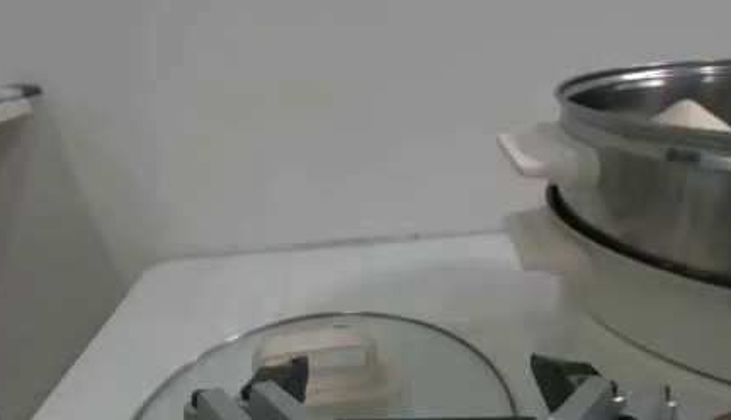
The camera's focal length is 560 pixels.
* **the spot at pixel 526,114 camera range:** 66.8 cm
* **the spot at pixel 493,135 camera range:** 67.6 cm
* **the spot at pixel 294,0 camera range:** 62.7 cm
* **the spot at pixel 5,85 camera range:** 65.2 cm
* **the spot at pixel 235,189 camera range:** 69.8 cm
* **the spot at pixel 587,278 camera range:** 31.8 cm
